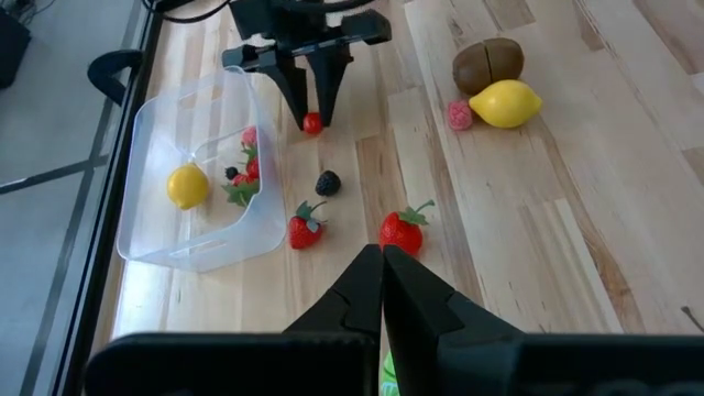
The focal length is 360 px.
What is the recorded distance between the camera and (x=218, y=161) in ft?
1.402

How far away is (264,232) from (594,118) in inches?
12.44

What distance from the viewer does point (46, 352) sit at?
58.21 inches

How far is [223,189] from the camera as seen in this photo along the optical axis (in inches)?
15.97

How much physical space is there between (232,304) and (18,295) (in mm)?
2011

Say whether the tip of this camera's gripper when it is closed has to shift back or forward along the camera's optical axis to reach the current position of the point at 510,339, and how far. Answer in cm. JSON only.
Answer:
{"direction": "back", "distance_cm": 7.0}

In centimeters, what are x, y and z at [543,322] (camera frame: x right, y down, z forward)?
(13.9, 8.9, 26.0)

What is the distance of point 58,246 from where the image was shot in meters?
1.724

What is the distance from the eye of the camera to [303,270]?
33.5 centimetres

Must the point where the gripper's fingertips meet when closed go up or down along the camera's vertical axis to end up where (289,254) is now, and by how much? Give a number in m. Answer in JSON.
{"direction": "down", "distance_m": 0.033}

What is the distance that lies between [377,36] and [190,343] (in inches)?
13.64

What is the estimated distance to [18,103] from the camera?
2.416 metres

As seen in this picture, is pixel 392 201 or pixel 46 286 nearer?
pixel 392 201

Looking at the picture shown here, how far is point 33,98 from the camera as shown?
2395 millimetres

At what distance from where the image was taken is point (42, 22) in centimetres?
285.0

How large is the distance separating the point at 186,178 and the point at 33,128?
8.735ft

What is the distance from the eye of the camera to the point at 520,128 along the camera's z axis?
330mm

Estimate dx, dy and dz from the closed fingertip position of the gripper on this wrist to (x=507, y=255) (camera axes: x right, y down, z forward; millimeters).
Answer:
(113, 25, 177)

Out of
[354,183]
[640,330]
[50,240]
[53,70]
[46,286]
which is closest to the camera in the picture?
[640,330]

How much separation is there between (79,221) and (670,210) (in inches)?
86.46

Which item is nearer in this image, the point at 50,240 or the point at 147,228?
the point at 147,228

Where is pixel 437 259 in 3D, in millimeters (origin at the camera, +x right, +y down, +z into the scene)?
(70, 49, 302)

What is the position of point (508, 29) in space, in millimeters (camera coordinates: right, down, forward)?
(166, -186, 382)

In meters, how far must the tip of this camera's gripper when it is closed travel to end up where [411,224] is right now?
0.195

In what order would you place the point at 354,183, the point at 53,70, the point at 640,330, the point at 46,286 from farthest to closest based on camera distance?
the point at 53,70 → the point at 46,286 → the point at 354,183 → the point at 640,330

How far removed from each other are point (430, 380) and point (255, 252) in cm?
31.0
